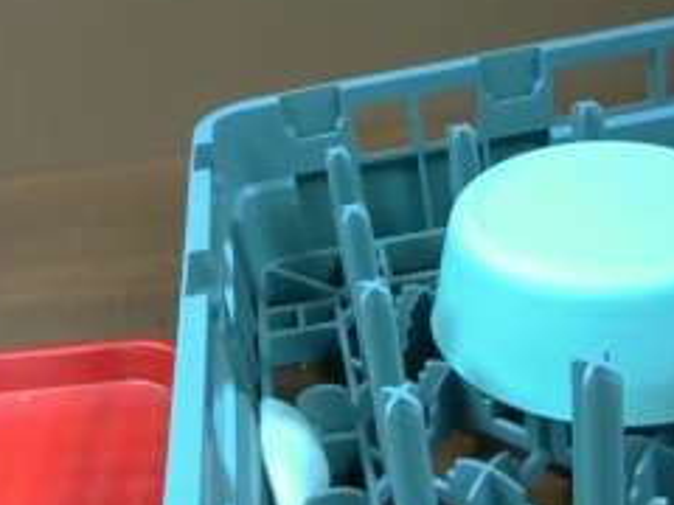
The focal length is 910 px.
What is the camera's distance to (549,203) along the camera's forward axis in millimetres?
320

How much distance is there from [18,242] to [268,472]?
12.73 inches

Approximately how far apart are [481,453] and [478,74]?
0.175m

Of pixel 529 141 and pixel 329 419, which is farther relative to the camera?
pixel 529 141

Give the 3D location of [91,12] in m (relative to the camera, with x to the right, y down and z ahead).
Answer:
(-0.166, -0.162, 0.592)

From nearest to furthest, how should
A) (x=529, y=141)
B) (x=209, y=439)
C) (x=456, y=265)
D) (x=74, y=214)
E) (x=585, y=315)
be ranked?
(x=209, y=439)
(x=585, y=315)
(x=456, y=265)
(x=529, y=141)
(x=74, y=214)

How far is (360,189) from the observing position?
43.4 cm

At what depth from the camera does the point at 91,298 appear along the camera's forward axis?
493 mm

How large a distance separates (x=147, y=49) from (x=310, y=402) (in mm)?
341

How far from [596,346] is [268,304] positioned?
17.9 centimetres

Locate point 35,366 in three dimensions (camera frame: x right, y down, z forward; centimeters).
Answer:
(-14.4, 5.4, 42.6)

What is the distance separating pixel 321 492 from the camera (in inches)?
12.01

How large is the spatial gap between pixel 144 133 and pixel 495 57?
29.9 cm

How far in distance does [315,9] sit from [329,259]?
0.218 metres

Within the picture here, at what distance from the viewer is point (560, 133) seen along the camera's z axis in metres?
0.437

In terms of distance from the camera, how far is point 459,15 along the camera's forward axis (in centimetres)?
59.3

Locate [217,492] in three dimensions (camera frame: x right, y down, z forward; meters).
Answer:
(-0.031, 0.061, 0.236)

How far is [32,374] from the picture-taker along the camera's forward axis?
0.425 metres

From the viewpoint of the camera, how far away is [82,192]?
2.005 ft

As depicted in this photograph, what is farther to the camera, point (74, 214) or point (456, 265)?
point (74, 214)

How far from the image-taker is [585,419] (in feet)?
0.839

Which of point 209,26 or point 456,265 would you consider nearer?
point 456,265

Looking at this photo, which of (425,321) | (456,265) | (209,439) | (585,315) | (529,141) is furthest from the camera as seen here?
(529,141)
